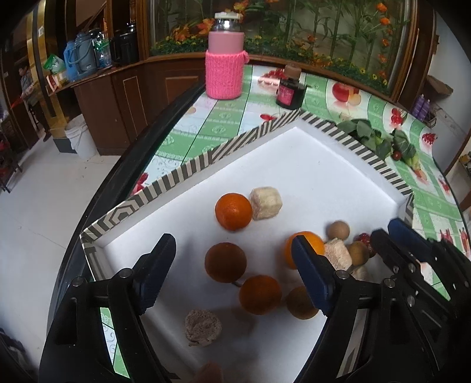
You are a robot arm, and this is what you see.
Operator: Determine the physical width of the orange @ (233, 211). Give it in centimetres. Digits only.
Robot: 3.1
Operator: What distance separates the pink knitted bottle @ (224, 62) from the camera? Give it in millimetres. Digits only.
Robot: 272
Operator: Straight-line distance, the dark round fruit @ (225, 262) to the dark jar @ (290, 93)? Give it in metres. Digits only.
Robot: 0.331
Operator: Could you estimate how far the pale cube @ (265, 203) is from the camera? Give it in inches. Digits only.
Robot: 5.9
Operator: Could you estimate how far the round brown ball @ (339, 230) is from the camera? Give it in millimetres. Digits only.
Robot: 152
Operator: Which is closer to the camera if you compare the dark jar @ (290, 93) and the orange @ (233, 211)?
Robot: orange
